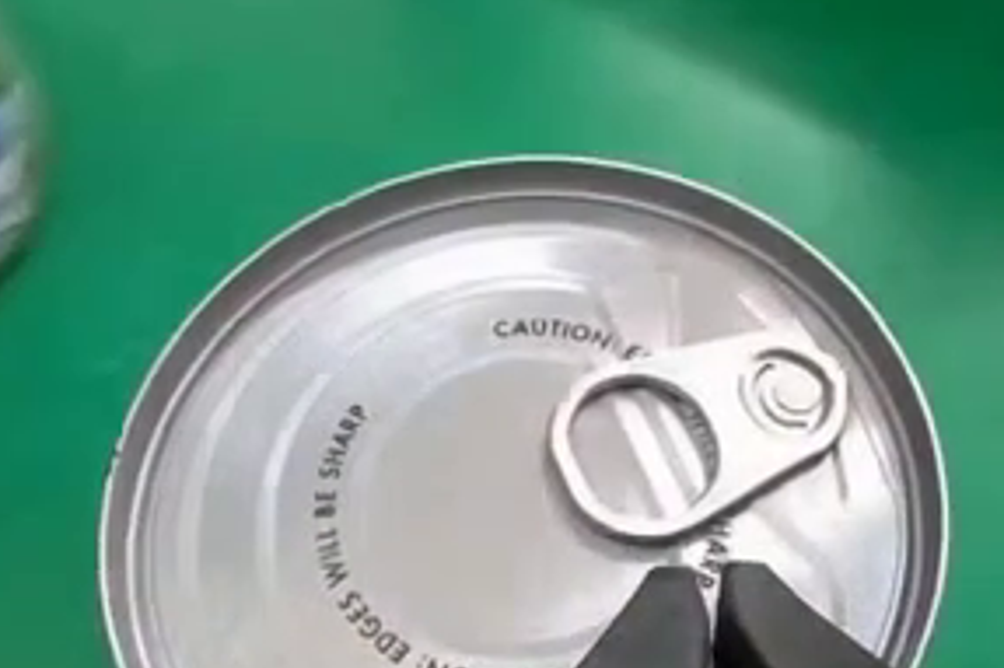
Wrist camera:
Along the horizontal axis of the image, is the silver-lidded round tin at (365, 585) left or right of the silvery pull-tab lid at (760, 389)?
left
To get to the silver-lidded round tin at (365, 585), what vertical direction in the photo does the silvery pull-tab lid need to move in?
down
